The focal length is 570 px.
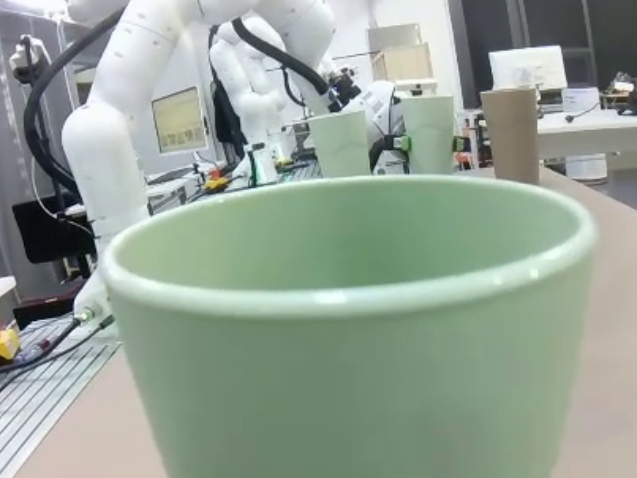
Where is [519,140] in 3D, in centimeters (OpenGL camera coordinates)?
(30.0, 15.4, -81.1)

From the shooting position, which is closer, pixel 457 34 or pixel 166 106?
pixel 166 106

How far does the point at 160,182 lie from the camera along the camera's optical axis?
2.992m

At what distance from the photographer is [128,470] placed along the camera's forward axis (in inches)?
12.28

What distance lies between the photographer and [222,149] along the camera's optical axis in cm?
351.8

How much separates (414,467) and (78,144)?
0.888m

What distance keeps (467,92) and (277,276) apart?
6073mm

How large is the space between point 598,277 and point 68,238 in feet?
9.315

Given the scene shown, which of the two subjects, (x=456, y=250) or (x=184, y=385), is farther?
(x=456, y=250)

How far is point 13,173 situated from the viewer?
460.2 centimetres

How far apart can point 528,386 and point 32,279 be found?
16.934ft

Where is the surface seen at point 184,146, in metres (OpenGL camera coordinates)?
(-0.851, 0.597, -3.510)

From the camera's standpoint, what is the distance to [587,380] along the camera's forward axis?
0.314 m

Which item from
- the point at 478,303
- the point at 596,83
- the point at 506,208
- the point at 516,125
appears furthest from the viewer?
the point at 596,83

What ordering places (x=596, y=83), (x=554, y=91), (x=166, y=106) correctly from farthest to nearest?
1. (x=596, y=83)
2. (x=554, y=91)
3. (x=166, y=106)

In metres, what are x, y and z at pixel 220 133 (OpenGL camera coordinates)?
(-0.616, 0.669, -3.504)

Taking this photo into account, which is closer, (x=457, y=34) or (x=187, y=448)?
(x=187, y=448)

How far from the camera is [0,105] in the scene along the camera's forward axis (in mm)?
4462

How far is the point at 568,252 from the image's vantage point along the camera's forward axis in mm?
63

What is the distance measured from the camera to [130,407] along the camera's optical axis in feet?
1.291

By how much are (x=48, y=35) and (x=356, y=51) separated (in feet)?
10.482

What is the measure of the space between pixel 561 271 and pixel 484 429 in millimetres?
20

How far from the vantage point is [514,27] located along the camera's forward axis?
18.142 ft
